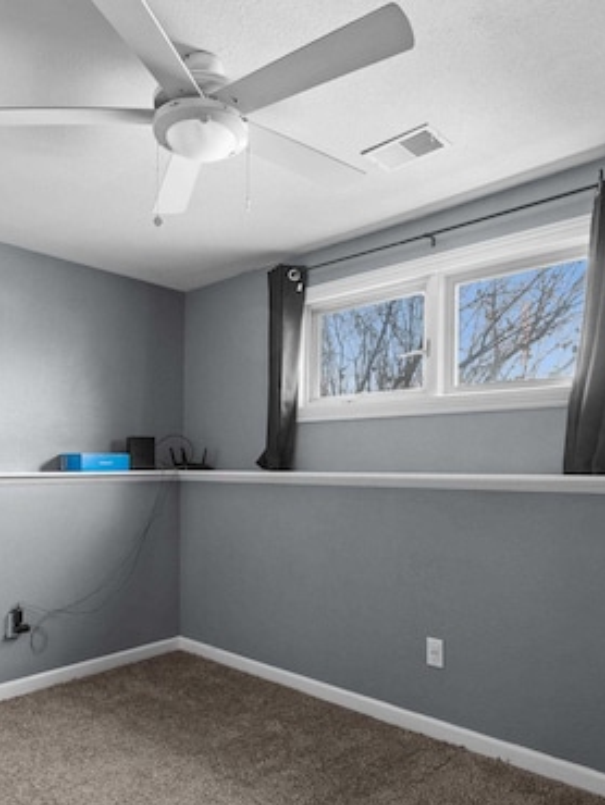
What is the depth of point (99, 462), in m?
3.324
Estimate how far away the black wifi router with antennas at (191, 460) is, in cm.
383.9
